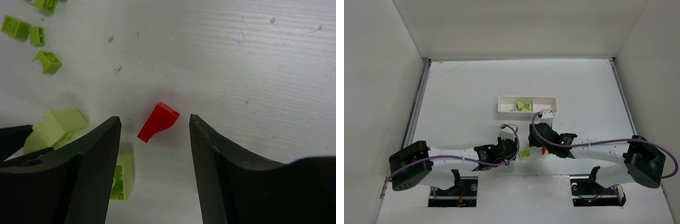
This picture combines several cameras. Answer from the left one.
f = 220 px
The red sloped lego @ [158, 121] has a depth from the camera of 17 centimeters.
